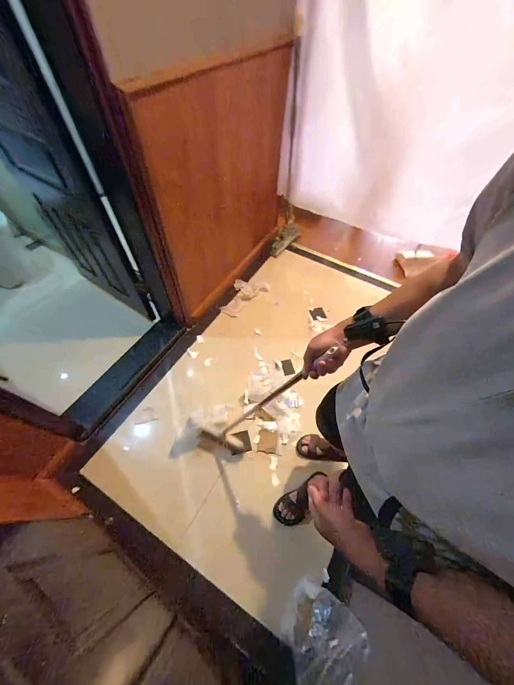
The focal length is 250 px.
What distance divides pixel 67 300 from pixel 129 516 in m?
1.385

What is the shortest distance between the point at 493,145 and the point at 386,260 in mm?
867

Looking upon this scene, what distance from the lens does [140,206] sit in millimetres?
989

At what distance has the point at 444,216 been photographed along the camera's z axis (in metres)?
1.327

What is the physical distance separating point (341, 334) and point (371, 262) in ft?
5.546

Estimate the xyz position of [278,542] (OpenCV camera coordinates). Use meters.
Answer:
(0.088, 0.834, 1.057)

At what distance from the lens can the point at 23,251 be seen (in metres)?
1.760

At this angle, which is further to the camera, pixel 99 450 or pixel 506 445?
pixel 99 450

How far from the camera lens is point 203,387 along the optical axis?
1.479 m

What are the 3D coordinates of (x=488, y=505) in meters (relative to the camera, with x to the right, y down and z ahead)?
(0.178, 0.126, 0.195)

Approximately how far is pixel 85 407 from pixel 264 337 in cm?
104.2

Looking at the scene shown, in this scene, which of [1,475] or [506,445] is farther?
[1,475]

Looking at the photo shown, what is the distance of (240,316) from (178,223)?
64.1 cm

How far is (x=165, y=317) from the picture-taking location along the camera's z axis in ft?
5.427

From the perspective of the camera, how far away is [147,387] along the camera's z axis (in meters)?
1.461

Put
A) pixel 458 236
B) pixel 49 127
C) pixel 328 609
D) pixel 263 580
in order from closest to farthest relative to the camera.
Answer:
1. pixel 49 127
2. pixel 328 609
3. pixel 263 580
4. pixel 458 236

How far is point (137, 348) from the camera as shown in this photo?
1422 mm

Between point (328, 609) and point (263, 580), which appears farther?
point (263, 580)

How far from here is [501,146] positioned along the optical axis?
1.122m

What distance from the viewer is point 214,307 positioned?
1.749 meters

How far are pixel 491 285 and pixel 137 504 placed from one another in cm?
138.9

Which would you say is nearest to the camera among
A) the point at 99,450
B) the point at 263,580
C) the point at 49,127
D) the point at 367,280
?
the point at 49,127

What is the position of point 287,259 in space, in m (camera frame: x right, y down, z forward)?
(0.238, -0.647, 1.990)
